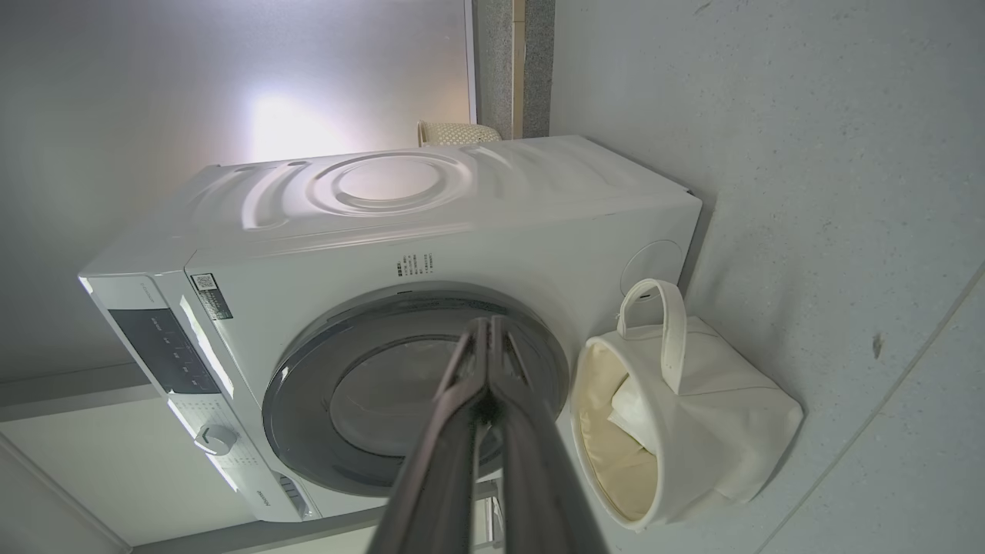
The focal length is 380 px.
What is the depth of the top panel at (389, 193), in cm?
61.1
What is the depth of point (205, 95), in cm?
111.2
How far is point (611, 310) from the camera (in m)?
0.63
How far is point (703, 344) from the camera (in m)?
0.53
